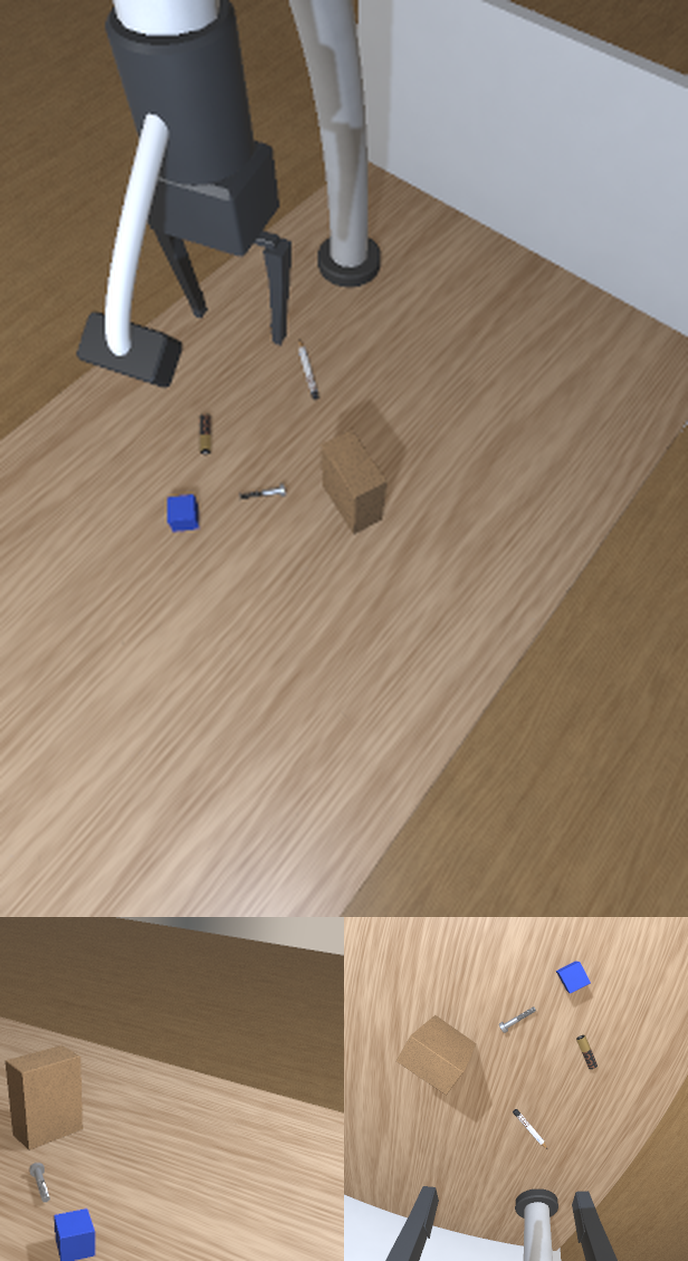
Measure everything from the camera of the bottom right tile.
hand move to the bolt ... 0 inches right, then 0 inches up, then 11 inches forward
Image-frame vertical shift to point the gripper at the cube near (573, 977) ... up
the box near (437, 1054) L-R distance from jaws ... 3 inches left
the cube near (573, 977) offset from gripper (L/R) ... 3 inches right
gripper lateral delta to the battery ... 4 inches right
